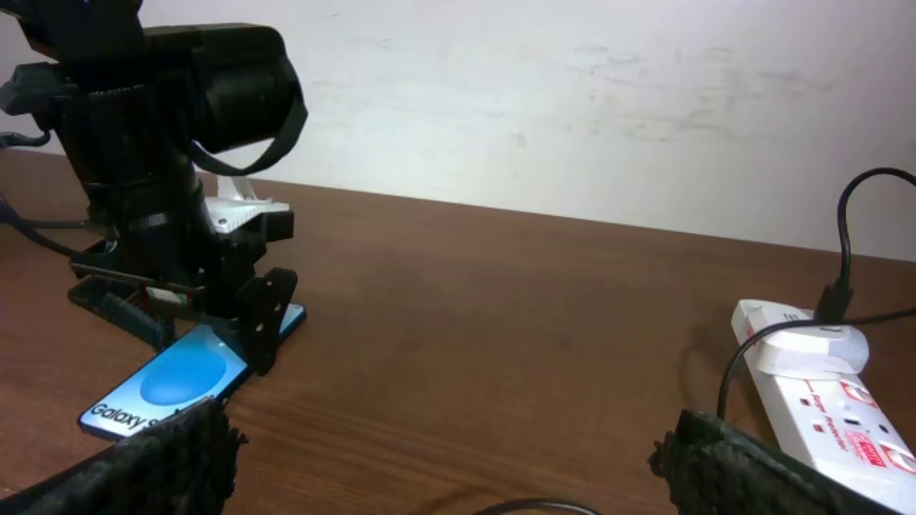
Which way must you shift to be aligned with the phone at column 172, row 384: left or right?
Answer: left
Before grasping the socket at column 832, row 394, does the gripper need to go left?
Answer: no
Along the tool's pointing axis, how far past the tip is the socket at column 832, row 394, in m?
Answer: about 0.170 m
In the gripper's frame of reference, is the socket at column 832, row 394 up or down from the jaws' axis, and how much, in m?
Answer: down 0.139 m
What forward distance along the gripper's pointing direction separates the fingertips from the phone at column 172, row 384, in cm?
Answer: about 18.3 cm
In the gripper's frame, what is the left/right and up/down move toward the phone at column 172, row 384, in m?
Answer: left 0.198 m, down 0.145 m
